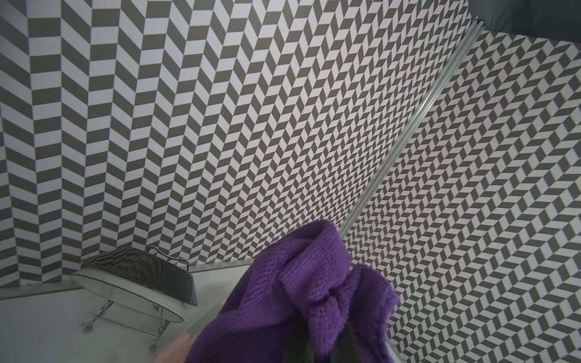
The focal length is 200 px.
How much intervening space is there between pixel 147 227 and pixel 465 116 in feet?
3.117

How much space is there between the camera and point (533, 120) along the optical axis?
1.782 ft

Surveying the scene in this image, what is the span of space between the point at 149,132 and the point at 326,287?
0.426 meters

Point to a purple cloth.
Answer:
(298, 298)

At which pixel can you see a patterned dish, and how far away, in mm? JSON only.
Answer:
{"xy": [138, 277], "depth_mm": 318}

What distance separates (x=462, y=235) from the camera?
63.5 centimetres

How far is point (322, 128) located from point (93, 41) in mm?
458

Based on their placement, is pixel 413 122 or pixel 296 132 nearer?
pixel 296 132

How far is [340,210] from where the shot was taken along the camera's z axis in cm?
88.8

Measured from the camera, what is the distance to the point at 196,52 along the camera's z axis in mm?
337

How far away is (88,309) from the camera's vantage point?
16.46 inches

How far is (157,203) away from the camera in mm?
455

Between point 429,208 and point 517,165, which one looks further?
point 429,208

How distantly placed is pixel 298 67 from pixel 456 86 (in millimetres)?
569

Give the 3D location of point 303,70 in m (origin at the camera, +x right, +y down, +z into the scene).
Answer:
(0.009, -0.239, 0.445)

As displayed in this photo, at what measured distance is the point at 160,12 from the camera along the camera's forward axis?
291 millimetres

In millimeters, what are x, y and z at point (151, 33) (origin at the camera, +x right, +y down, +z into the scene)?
(-218, -213, 299)

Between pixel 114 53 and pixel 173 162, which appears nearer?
pixel 114 53

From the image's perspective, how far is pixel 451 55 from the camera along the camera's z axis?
0.669m
